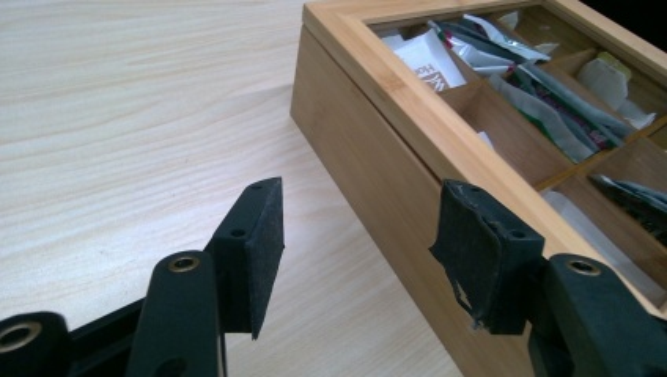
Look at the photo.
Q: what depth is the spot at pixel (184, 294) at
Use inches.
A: around 2.4 in
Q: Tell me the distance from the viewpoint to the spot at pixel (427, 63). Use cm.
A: around 21.0 cm
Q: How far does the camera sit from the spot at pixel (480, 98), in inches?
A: around 8.0 in
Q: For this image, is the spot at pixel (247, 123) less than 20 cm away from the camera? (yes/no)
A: no
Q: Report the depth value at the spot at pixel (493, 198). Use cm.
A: around 8.8 cm
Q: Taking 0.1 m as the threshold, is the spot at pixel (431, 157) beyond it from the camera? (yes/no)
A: yes
